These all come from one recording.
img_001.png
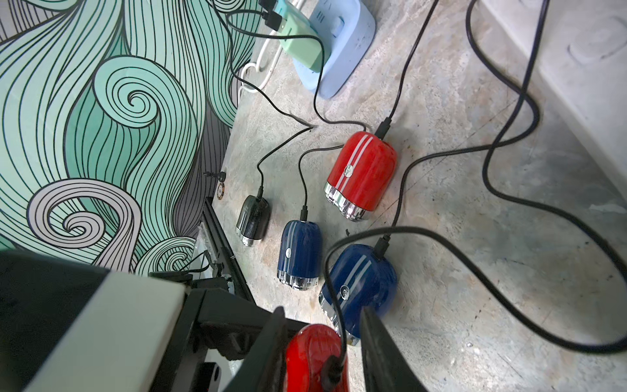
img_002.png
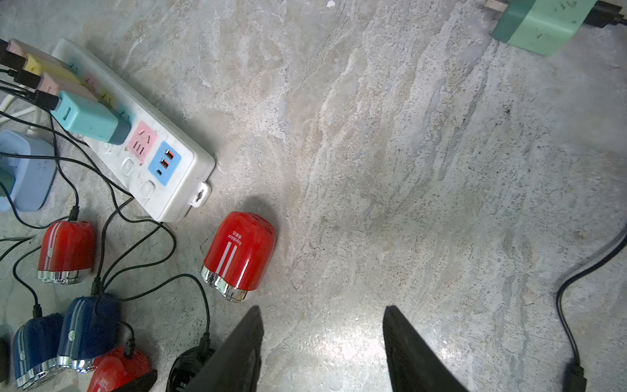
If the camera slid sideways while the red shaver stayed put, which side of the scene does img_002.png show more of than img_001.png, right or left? Right.
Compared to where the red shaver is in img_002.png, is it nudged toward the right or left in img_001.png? Right.
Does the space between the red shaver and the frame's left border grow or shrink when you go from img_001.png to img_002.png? Shrink.
